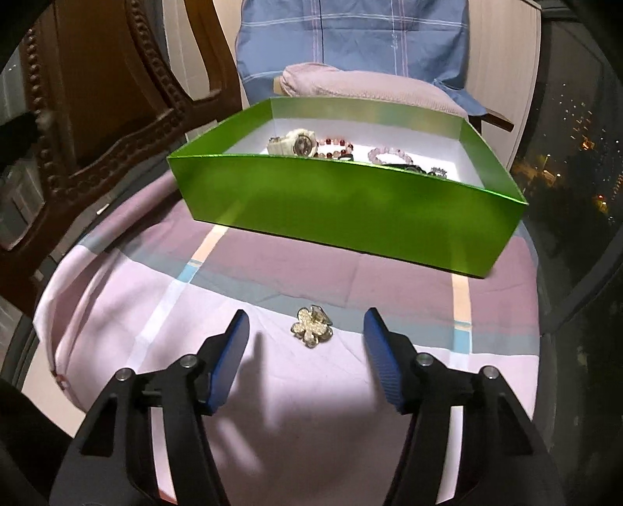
* **nearer the camera, the pink checked cloth or the box:** The pink checked cloth.
* **true width of the gold flower-shaped brooch:** 2.2 centimetres.
* **camera range to the gold flower-shaped brooch:** 13.0 centimetres.
